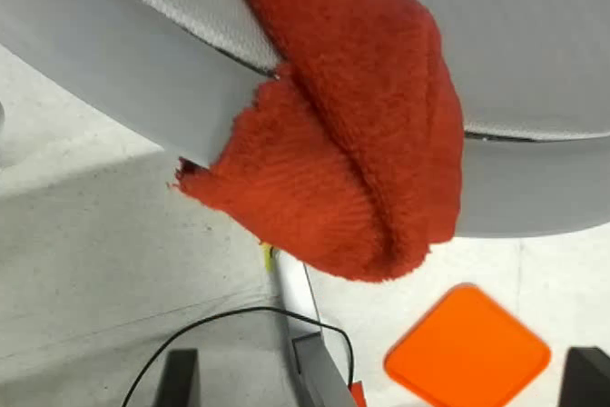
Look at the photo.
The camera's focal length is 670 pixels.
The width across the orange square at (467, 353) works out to 302 mm.
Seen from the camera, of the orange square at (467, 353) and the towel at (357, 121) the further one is the orange square.
